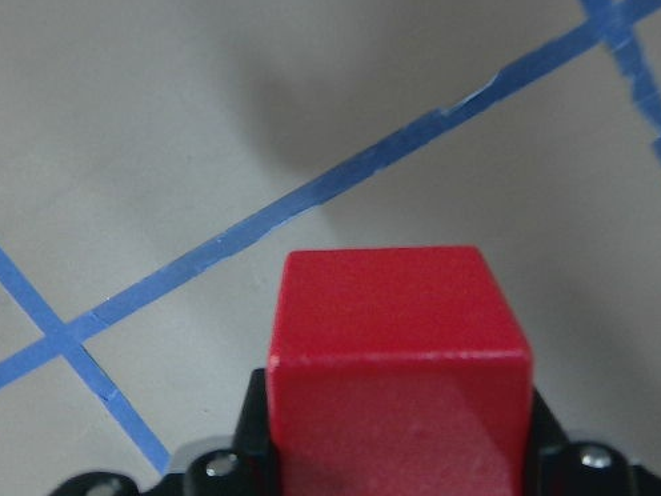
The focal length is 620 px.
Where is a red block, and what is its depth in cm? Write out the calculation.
Position in the image: (401, 366)
Edge pixels: (268, 371), (531, 371)
Span in the image = 531 − 268 = 263 px
Real span ≈ 4.9 cm
Distance from the camera = focal length × real span / span in the image = 620 × 4.9 / 263 = 11.6 cm
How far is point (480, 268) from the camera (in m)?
0.14
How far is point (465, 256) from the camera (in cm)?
15.1
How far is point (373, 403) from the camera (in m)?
0.12
